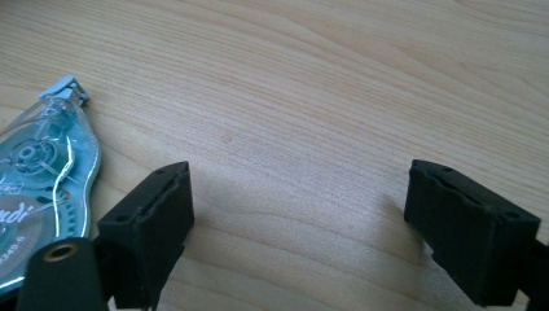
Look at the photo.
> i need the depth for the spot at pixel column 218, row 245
9.9 cm
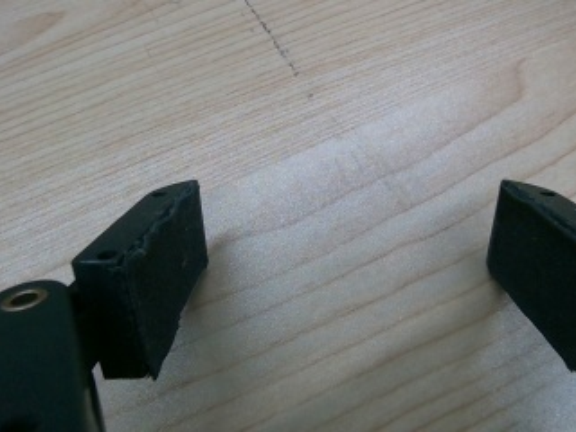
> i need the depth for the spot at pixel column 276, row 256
10.7 cm
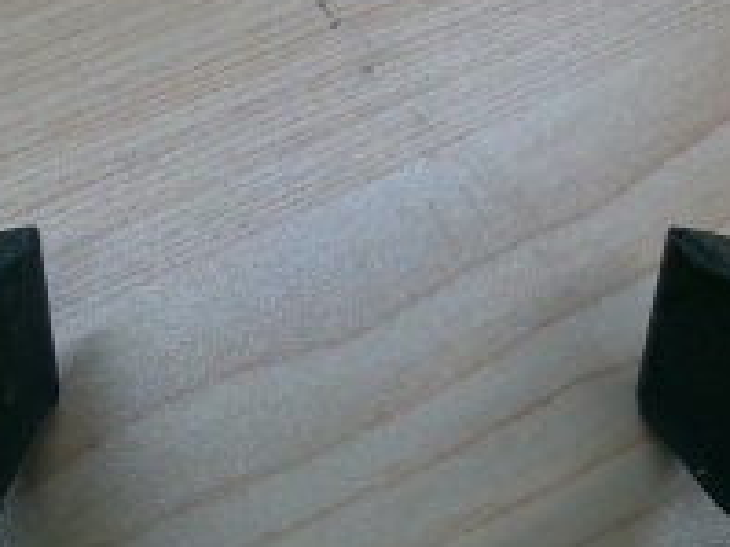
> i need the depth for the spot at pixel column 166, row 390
10.3 cm
